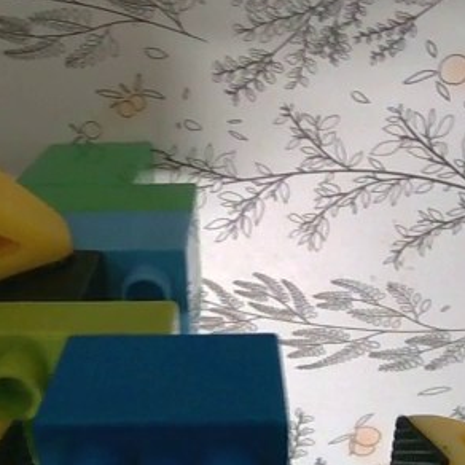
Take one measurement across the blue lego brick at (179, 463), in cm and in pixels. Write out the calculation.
True size ≈ 3.1 cm
Edge pixels: (40, 463), (287, 463)
Size in pixels = 287 - 40 = 247 px
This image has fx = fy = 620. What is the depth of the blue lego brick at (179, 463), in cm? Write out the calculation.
Distance from the camera = focal length * true size / size in pixels = 620 * 3.1 / 247 = 7.8 cm
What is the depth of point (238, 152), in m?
0.191
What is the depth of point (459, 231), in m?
0.197
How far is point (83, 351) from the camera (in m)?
0.086
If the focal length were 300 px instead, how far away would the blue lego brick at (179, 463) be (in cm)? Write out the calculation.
Distance from the camera = focal length * true size / size in pixels = 300 * 3.1 / 247 = 3.8 cm
